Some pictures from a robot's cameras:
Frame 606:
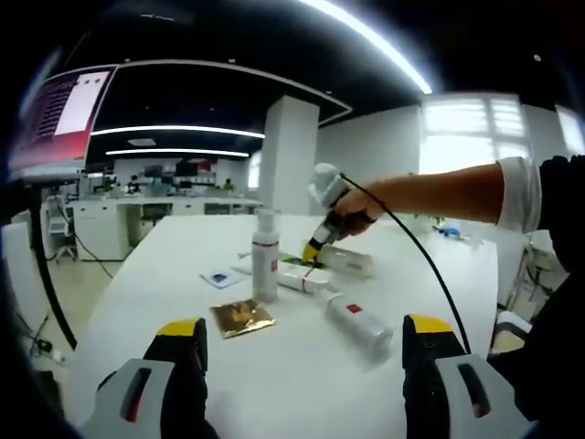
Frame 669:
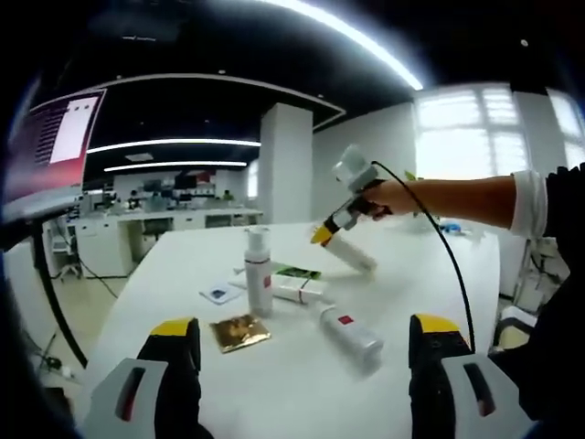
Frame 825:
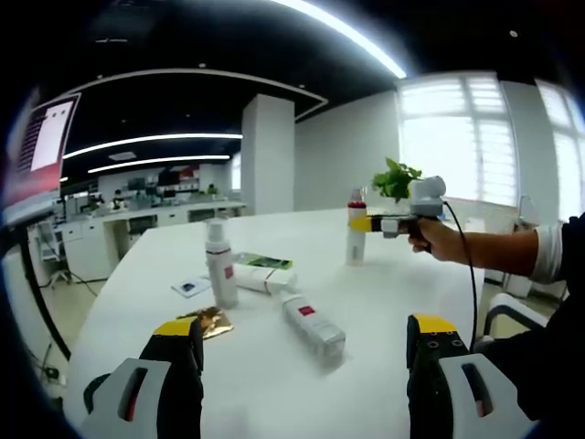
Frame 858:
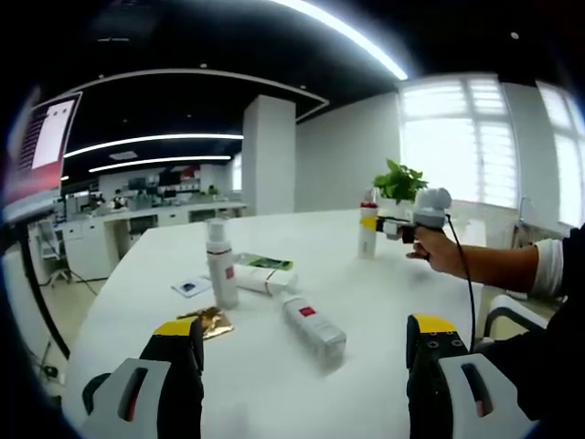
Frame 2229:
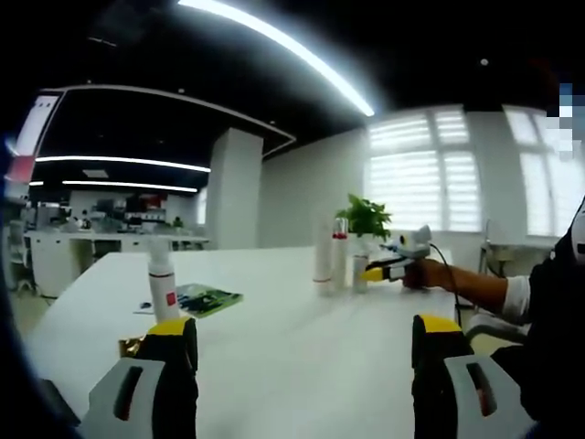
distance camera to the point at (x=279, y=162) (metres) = 3.86
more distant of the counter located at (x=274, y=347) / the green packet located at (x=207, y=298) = green packet
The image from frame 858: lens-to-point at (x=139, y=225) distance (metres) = 2.24
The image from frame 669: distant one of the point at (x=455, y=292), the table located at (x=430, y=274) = table located at (x=430, y=274)
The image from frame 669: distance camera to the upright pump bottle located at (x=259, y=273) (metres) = 0.24
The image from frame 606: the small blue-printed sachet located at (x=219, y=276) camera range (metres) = 0.30
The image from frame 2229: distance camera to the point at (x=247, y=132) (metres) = 2.91
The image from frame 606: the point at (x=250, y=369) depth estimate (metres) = 0.13
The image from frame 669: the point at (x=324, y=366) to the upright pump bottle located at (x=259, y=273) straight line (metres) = 0.14
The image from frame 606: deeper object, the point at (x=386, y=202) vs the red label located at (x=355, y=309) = point at (x=386, y=202)
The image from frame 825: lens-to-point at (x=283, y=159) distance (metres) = 2.99
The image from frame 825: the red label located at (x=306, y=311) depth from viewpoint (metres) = 0.20
